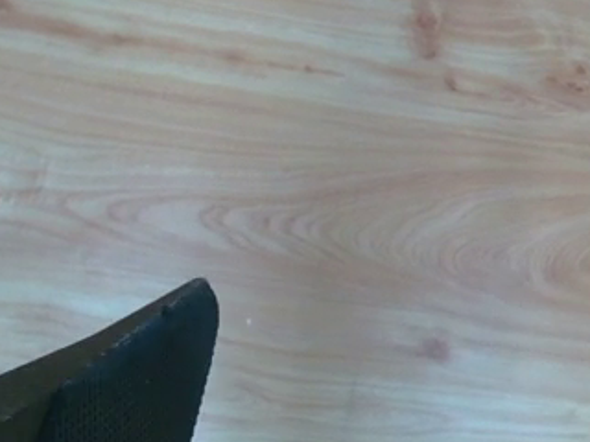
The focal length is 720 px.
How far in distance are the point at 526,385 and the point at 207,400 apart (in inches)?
6.37

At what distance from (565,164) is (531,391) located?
0.124 metres

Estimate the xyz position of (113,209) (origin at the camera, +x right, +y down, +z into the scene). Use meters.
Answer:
(-0.084, -0.006, 0.361)

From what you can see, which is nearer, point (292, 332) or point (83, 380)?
point (83, 380)

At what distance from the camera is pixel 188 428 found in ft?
0.454

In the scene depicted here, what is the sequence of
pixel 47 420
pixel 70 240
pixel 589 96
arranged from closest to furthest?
pixel 47 420 → pixel 70 240 → pixel 589 96

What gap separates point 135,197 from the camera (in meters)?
0.362

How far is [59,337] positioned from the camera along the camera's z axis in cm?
35.4

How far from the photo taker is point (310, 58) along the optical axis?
375 millimetres

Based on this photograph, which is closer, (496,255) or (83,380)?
(83,380)

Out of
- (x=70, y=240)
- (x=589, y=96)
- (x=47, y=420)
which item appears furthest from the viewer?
(x=589, y=96)

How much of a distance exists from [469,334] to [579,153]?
4.66 inches

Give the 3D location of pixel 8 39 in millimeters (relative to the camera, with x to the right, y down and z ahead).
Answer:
(-134, -86, 366)

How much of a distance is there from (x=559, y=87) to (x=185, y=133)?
20.3 centimetres

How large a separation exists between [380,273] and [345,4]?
0.469 feet

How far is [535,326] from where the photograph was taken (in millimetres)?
369

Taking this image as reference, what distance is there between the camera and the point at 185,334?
13.6cm

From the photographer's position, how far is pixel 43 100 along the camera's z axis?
1.194 feet

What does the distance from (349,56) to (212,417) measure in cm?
19.3

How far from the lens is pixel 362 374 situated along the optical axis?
0.361 meters

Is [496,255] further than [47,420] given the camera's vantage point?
Yes

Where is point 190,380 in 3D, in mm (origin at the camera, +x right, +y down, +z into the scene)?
(-19, 29, 139)

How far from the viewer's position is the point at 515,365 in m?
0.367
